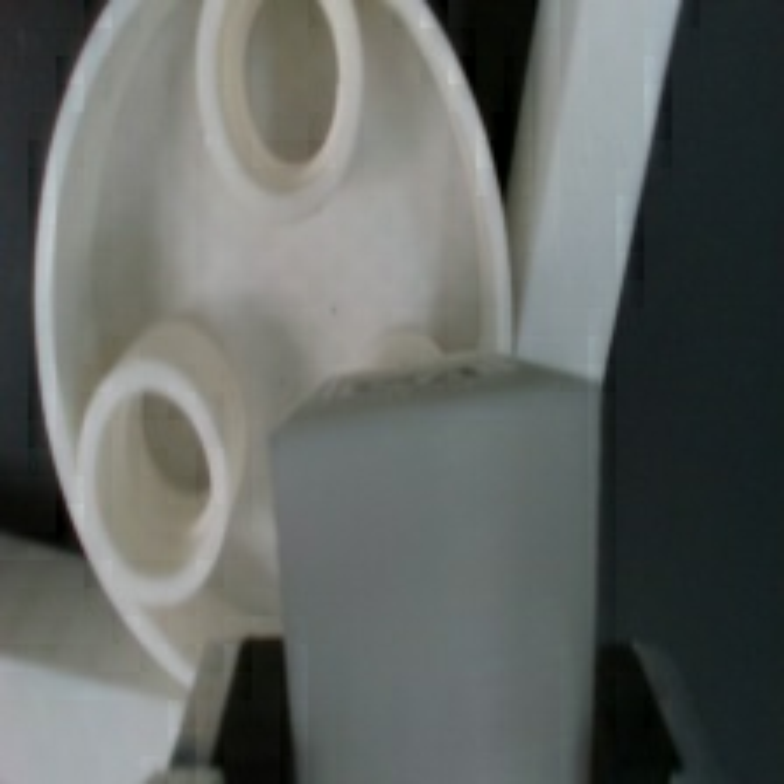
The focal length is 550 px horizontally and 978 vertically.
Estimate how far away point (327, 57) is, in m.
0.13
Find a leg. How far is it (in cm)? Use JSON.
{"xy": [439, 526], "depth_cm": 6.8}
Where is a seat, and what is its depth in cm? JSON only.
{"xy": [386, 264], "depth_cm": 14.1}
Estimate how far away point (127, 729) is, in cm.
13.5
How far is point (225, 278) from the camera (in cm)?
14.0
